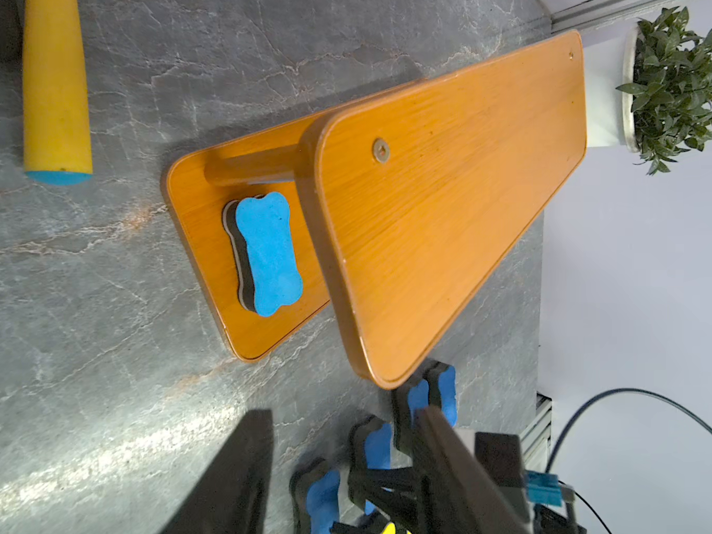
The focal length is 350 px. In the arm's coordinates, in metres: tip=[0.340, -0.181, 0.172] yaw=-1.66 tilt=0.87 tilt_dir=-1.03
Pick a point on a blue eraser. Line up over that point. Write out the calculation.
Blue eraser: at (257, 217)
Where the gripper would land: (154, 320)
Offset right in the picture: about 0.049 m
Offset up in the picture: about 0.057 m
Picture right, in the arm's axes = (cos(yaw), sin(yaw)) = (cos(-1.66), sin(-1.66)) = (-0.089, -0.996)
Picture up, in the arm's axes = (-sin(yaw), cos(yaw)) = (0.996, -0.089)
Move = offset right * picture right + offset up * picture up = 0.049 * (-0.089, -0.996) + 0.057 * (0.996, -0.089) = (0.052, -0.054) m
Target = tip + move = (0.340, -0.181) + (0.052, -0.054) = (0.392, -0.235) m
Length of the move = sqrt(0.052^2 + (-0.054)^2) = 0.075 m
Lined up before the move (within 0.02 m)? 0.075 >= 0.02, so no
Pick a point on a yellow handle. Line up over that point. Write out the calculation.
Yellow handle: at (55, 91)
Where the gripper would land: (154, 320)
Offset right in the picture: about -0.048 m
Offset up in the picture: about 0.107 m
Picture right, in the arm's axes = (cos(yaw), sin(yaw)) = (cos(-1.66), sin(-1.66)) = (-0.089, -0.996)
Picture up, in the arm's axes = (-sin(yaw), cos(yaw)) = (0.996, -0.089)
Move = offset right * picture right + offset up * picture up = -0.048 * (-0.089, -0.996) + 0.107 * (0.996, -0.089) = (0.111, 0.038) m
Target = tip + move = (0.340, -0.181) + (0.111, 0.038) = (0.451, -0.143) m
Length of the move = sqrt(0.111^2 + 0.038^2) = 0.117 m
Lined up before the move (within 0.02 m)? 0.117 >= 0.02, so no
